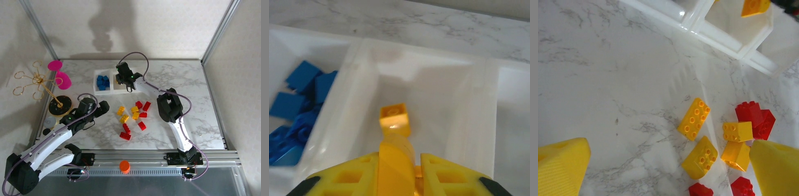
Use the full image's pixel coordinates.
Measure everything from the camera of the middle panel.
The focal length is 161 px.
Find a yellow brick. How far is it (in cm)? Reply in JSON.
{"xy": [395, 153], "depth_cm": 8.2}
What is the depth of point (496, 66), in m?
0.141
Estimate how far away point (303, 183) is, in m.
0.059
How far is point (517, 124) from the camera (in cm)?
19.5
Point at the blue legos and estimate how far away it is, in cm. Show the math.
Pixel: (297, 110)
Edges: (288, 119), (295, 94)
Size in pixels = √((295 - 288)² + (119 - 94)²) = 26 px
True size ≈ 3.2 cm
Depth = focal length · true size / size in pixels = 161 · 3.2 / 26 = 19.8 cm
